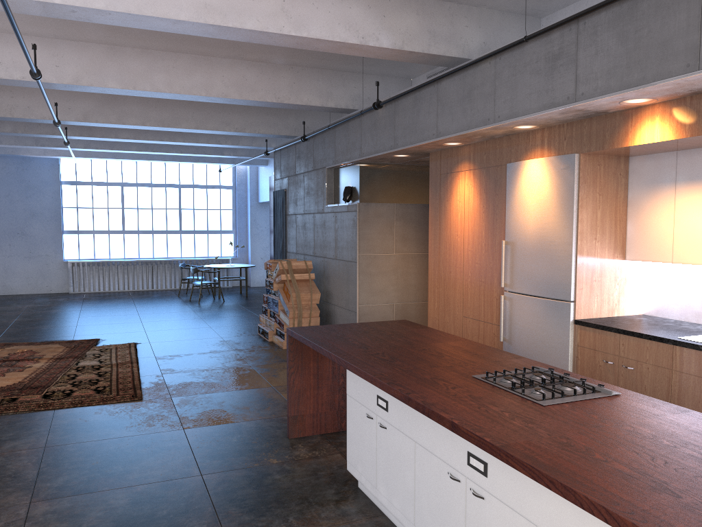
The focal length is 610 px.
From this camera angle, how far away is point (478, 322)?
6.51 m

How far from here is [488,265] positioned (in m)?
6.30

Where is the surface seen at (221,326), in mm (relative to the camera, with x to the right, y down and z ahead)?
(-2813, 906, 10968)

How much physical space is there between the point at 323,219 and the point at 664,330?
586 centimetres

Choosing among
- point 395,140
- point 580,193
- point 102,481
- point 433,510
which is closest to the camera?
point 433,510

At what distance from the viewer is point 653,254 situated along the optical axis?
5.07 m

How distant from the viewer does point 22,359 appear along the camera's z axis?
813 cm

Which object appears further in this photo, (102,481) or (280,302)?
(280,302)

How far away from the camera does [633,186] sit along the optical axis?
523cm

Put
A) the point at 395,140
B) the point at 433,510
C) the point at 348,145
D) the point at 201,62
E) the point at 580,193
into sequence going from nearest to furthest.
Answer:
the point at 433,510 < the point at 580,193 < the point at 395,140 < the point at 201,62 < the point at 348,145

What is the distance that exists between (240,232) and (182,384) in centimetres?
1163

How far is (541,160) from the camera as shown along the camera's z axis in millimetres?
5395

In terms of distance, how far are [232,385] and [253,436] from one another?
1781mm

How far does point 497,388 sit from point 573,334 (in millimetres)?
2158

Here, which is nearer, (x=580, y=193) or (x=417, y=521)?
(x=417, y=521)

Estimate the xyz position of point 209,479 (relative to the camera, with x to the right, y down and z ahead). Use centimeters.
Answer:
(-121, 147, 439)

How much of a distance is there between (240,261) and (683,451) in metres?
16.8

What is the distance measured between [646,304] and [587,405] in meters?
2.84

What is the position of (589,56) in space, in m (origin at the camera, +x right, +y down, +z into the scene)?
(1.49, -1.54, 4.26)

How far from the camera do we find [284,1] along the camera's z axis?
518cm

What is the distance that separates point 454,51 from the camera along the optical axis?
5888 millimetres

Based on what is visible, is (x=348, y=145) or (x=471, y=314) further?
(x=348, y=145)

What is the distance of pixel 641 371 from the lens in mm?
4541
